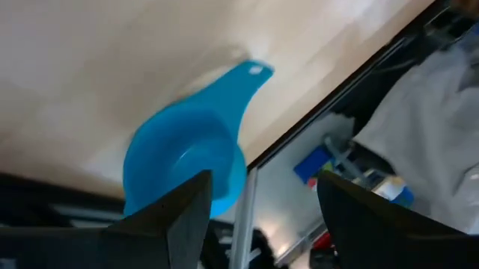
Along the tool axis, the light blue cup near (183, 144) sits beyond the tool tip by 8.6 cm.
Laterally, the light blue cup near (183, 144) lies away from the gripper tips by 5.7 cm to the left.
